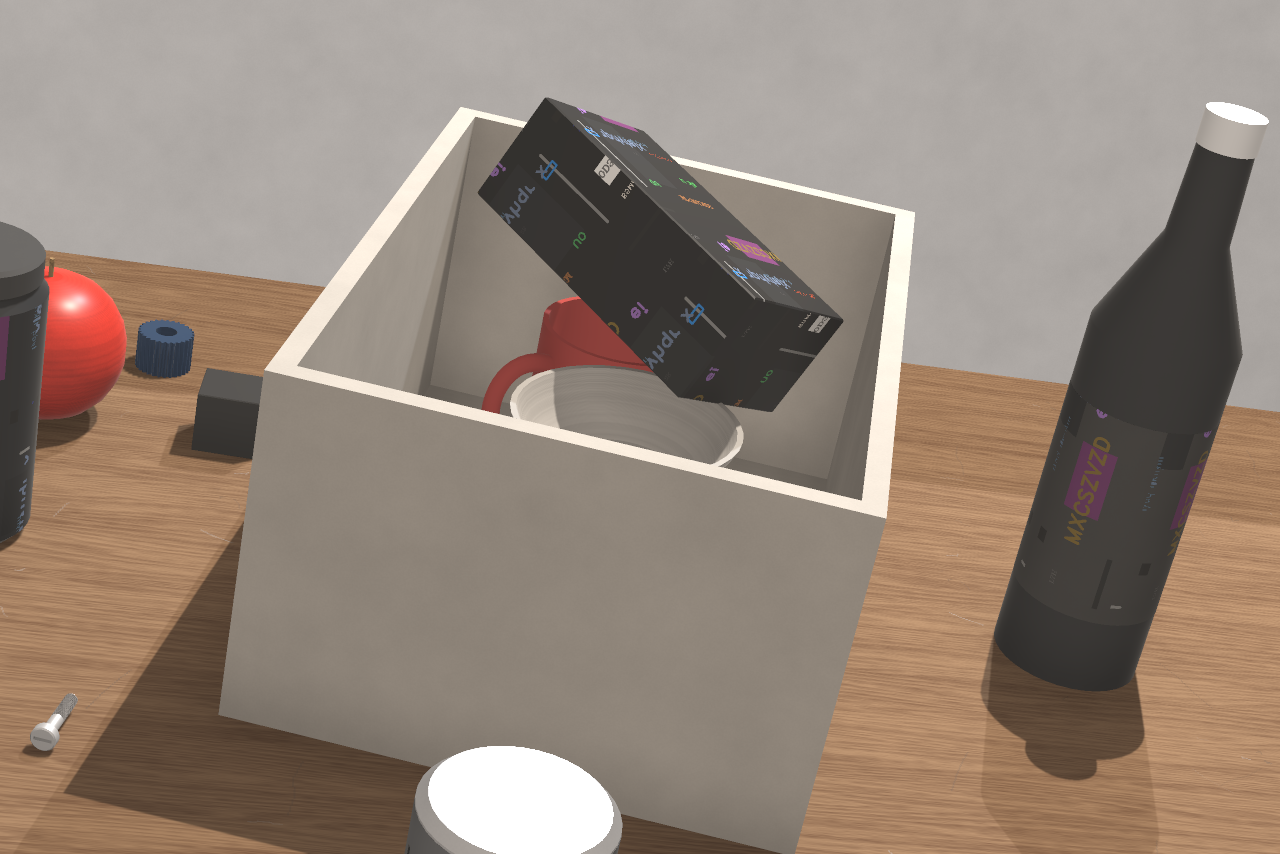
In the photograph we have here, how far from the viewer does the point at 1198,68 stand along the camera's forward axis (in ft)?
4.984

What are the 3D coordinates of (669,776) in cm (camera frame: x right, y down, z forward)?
(1.3, 15.1, 97.9)

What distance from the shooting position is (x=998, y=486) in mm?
1362

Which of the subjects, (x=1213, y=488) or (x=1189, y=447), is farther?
(x=1213, y=488)

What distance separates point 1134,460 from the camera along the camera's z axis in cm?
110.6

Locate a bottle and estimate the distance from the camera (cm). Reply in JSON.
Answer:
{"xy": [1135, 432], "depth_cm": 110.0}

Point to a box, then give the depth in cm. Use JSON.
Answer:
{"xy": [659, 258], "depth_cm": 110.4}

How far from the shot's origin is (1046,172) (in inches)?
60.68

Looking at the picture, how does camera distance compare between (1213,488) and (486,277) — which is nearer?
(486,277)

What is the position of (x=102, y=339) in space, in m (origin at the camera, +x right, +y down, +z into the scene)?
(-0.280, -0.046, 1.180)

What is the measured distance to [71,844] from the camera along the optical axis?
2.955 ft

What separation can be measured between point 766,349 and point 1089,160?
0.507m

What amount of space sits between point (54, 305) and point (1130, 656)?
58.2 centimetres

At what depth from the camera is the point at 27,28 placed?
1419 mm

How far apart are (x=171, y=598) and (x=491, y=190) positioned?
0.863 ft

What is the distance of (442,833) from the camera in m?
0.775

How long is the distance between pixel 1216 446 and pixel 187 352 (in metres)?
0.665

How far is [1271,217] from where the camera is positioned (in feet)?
5.170

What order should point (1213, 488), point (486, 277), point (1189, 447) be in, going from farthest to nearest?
point (1213, 488) → point (486, 277) → point (1189, 447)
